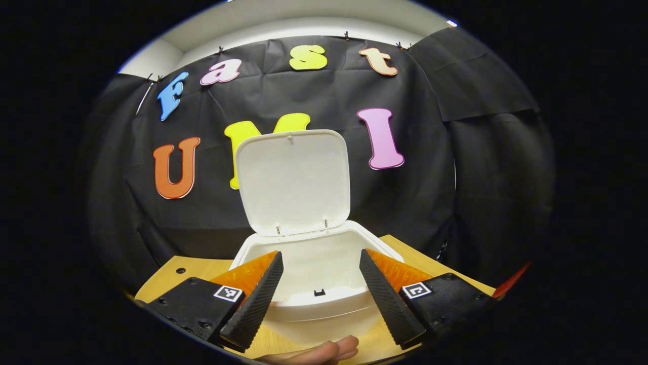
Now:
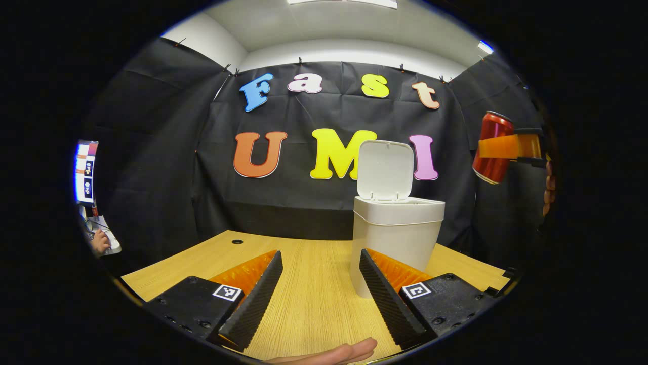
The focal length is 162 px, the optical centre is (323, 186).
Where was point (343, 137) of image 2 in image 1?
[264, 128]
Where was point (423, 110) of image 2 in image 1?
[376, 78]
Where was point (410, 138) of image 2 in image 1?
[359, 113]
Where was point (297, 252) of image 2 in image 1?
hidden
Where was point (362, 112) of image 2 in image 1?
[289, 90]
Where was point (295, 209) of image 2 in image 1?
[223, 229]
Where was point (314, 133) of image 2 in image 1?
[226, 130]
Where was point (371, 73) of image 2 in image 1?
[304, 44]
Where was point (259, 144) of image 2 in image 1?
[174, 157]
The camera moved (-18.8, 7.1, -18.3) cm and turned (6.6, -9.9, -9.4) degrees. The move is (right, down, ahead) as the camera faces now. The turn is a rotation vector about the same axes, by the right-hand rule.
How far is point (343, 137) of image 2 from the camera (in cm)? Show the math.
In image 1: (264, 128)
Lens distortion: too large to triangulate
Depth by eye ≈ 76.9 cm
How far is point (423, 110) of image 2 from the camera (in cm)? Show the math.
In image 1: (376, 78)
Lens distortion: too large to triangulate
Depth by eye ≈ 80.6 cm
